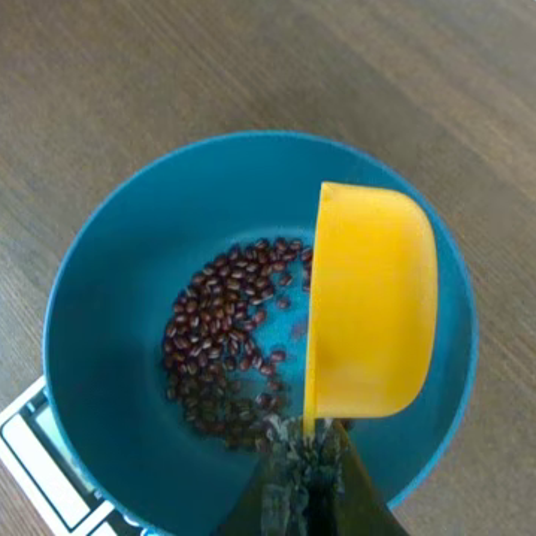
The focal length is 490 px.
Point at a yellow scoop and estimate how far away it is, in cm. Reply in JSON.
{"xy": [372, 318], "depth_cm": 9.3}
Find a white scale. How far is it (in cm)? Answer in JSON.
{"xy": [73, 508], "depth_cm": 24.1}
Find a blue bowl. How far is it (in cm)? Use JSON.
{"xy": [226, 193], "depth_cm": 24.0}
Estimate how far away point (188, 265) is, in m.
0.257
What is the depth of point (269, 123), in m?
0.341
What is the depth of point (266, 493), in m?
0.064
